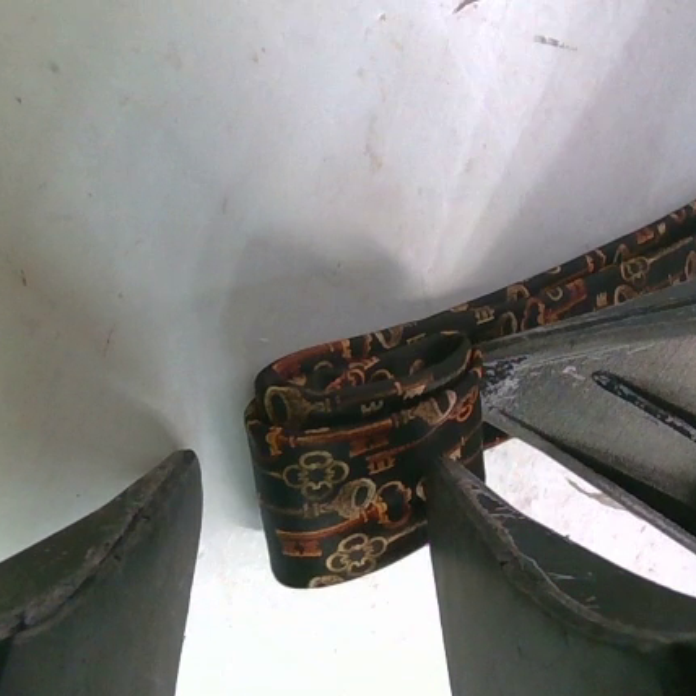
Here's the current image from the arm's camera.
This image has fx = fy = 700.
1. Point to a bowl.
I don't see any bowl in this image.
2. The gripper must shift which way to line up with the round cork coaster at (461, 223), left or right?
I don't see the round cork coaster anywhere in the frame.
